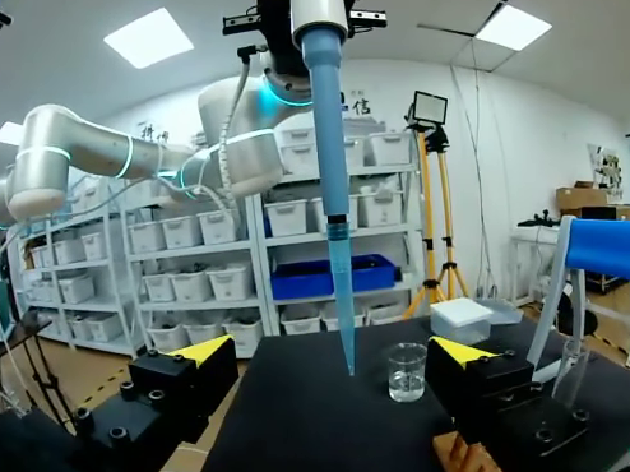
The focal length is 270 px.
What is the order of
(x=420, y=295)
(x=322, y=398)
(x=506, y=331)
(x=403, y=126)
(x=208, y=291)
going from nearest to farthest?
1. (x=322, y=398)
2. (x=506, y=331)
3. (x=420, y=295)
4. (x=208, y=291)
5. (x=403, y=126)

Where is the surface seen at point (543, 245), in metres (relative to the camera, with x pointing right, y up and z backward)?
(1.838, -0.059, -1.591)

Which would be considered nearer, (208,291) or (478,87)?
(208,291)

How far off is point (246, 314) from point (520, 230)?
8.281 ft

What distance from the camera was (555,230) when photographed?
57.92 inches

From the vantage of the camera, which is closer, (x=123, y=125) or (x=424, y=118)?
(x=424, y=118)

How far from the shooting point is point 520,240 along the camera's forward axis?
1.869m

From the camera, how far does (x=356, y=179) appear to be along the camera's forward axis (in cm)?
214.7

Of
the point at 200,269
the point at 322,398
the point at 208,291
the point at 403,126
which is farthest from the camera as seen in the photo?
the point at 403,126

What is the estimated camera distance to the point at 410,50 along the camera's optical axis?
6.698ft

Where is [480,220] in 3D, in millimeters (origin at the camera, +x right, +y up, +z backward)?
(1614, 170, -2288)

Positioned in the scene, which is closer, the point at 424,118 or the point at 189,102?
the point at 424,118

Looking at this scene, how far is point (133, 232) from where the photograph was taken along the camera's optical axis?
6.032 feet

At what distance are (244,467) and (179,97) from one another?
301.9 cm

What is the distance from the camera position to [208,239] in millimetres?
1862

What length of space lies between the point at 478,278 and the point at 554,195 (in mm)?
1534

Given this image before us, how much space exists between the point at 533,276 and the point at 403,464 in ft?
9.387

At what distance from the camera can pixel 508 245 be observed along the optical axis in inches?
90.64

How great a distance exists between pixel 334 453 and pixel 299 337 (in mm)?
411

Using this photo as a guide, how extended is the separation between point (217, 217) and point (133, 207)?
31.81 inches

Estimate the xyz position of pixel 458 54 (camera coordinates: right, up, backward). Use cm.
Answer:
(140.8, 187.4, -198.4)

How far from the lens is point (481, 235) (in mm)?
2295

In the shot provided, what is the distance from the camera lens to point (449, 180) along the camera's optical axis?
2.281 metres
